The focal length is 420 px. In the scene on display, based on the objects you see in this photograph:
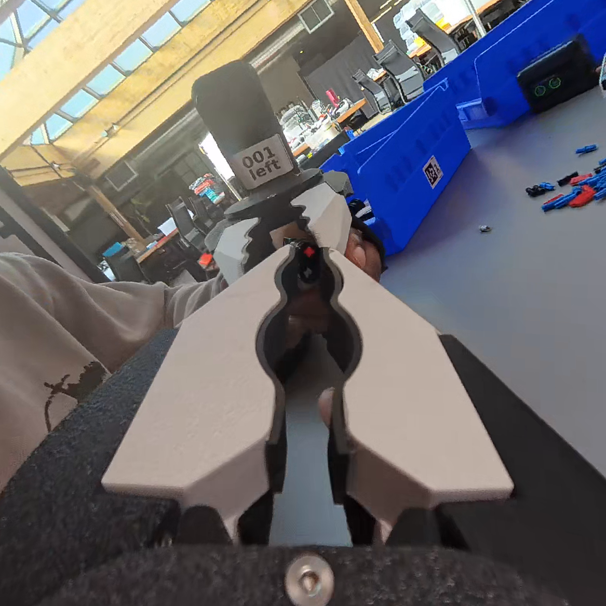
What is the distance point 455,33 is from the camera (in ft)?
11.32

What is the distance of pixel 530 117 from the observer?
1.782 feet

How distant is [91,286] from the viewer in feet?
1.41

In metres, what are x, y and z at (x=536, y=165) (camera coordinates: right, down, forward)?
(0.239, -0.141, 0.415)

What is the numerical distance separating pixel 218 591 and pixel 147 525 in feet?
0.05

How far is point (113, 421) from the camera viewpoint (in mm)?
75

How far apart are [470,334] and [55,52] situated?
5.94 meters

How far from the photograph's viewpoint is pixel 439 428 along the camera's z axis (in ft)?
0.24

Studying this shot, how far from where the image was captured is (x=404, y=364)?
86 millimetres

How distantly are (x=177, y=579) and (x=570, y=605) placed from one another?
0.05 meters

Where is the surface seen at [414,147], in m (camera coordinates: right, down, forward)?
(0.136, -0.188, 0.491)

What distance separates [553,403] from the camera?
0.642ft

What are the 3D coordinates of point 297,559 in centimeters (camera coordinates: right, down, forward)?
(0.0, 3.2, 5.3)

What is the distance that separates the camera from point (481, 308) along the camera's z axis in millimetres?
289

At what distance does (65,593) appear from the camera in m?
0.05
